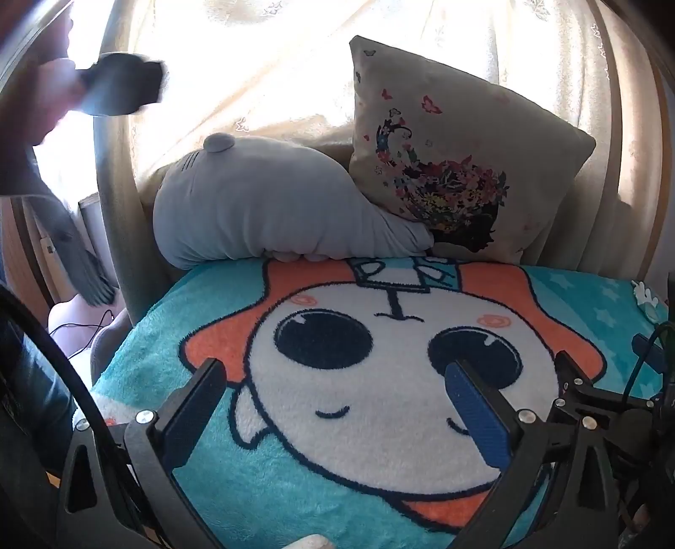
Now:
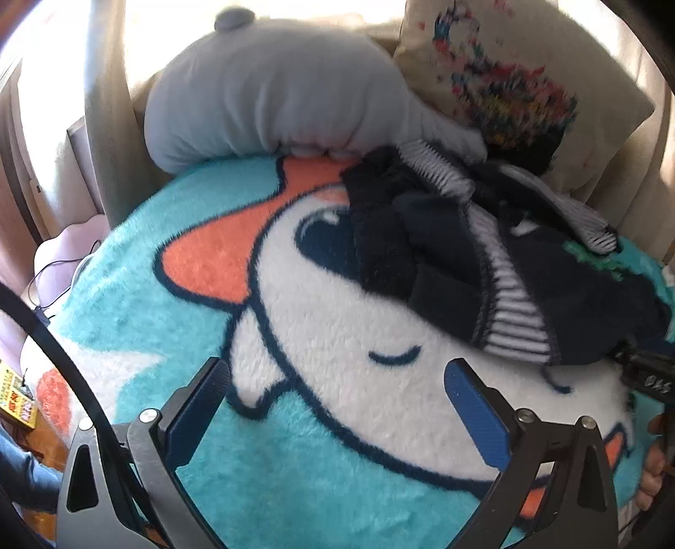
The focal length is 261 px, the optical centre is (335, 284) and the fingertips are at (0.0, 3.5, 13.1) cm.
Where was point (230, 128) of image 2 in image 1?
[224, 241]
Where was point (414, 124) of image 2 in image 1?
[366, 229]
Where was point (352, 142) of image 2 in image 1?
[319, 248]
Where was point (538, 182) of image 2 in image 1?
[481, 256]
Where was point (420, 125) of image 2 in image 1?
[372, 229]
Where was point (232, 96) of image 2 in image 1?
[224, 218]
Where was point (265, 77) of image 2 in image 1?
[248, 201]
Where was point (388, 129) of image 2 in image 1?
[346, 237]
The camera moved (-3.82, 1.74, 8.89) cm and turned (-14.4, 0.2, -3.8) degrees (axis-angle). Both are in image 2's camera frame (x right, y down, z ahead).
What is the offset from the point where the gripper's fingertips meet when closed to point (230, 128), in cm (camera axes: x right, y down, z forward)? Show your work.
In image 1: (224, 241)
Lens distortion: too large to triangulate
Depth ≈ 24.1 cm
Right of the camera ≈ -12.0 cm
Down from the camera ≈ -17.8 cm
From the fingertips = (right, down, depth) − fingertips = (-12.0, -17.8, 24.1) − (0.0, 3.5, 13.1) = (-12.0, -21.3, 11.0) cm
Would closing now pinch that exact spot? no
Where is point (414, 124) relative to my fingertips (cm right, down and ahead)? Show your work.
In image 1: (366, 229)
Lens distortion: too large to triangulate
Depth ≈ 24.3 cm
Right of the camera ≈ 8.8 cm
Down from the camera ≈ -18.0 cm
From the fingertips = (right, down, depth) − fingertips = (8.8, -18.0, 24.3) − (0.0, 3.5, 13.1) = (8.8, -21.5, 11.2) cm
Would closing now pinch that exact spot? no
